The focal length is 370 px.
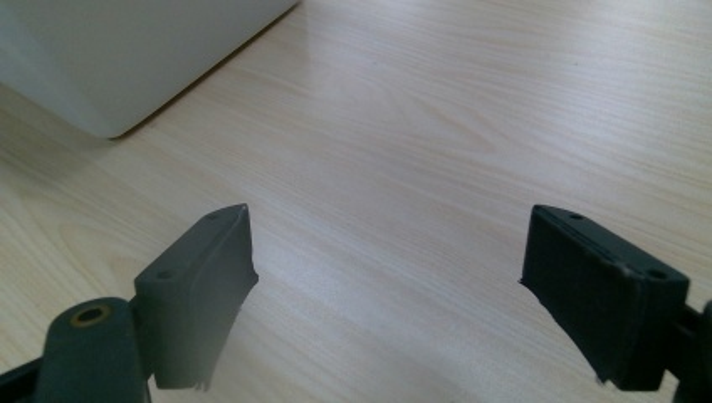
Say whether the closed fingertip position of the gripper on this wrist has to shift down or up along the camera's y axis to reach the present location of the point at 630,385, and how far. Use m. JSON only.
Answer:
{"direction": "down", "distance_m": 0.029}

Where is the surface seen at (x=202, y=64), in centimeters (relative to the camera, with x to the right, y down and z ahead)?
(-10.9, -9.8, 26.0)

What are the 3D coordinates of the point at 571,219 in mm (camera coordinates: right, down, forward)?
(52, 4, 87)

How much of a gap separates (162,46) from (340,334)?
20.5 cm

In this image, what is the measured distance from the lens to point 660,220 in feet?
0.63

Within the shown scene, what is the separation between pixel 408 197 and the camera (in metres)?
0.21

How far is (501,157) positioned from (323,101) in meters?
0.12

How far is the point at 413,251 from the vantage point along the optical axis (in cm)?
18.8

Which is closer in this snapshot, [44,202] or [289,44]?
[44,202]

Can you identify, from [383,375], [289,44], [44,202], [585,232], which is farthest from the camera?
[289,44]

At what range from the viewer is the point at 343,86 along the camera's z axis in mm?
260

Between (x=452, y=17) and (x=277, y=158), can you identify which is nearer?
(x=277, y=158)

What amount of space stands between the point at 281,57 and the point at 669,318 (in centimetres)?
27.8

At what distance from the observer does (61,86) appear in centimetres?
19.8

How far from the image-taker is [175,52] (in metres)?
0.24

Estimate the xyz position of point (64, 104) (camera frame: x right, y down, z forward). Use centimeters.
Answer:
(-17.2, -5.7, 21.4)

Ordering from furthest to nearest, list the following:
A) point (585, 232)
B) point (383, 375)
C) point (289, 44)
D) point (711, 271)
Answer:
point (289, 44) → point (711, 271) → point (383, 375) → point (585, 232)

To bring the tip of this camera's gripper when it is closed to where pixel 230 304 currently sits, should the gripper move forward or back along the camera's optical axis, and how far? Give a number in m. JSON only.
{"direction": "back", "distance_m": 0.027}

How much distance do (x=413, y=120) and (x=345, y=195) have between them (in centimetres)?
7.4

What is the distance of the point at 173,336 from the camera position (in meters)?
0.07

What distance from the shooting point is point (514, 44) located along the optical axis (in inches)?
11.11

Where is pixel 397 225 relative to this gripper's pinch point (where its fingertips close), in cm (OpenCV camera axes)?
(1.4, 0.7, 8.4)

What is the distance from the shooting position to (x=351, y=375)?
0.514 ft

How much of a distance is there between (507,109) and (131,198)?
0.788ft

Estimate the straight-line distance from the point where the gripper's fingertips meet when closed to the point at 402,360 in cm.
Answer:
8.0

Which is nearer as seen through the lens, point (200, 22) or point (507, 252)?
point (507, 252)

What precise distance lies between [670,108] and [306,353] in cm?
27.4
